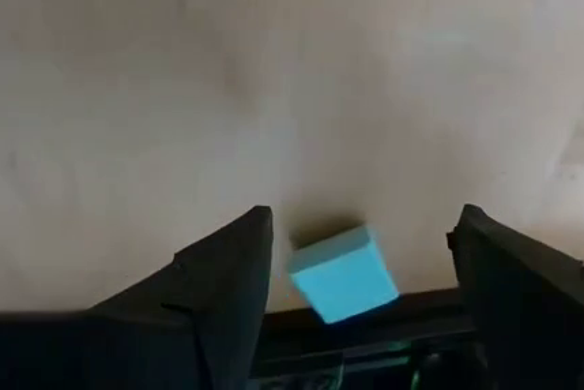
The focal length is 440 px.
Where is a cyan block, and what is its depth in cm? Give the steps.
Pixel: (338, 269)
Edges: (302, 292), (383, 260)
Apparent size = √((383 − 302)² + (292 − 260)²) = 87 px
Physical size ≈ 3.1 cm
Depth = focal length × physical size ÷ apparent size = 440 × 3.1 ÷ 87 = 15.7 cm
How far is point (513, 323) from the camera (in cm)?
7.8
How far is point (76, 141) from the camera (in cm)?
11.7
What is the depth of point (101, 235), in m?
0.138
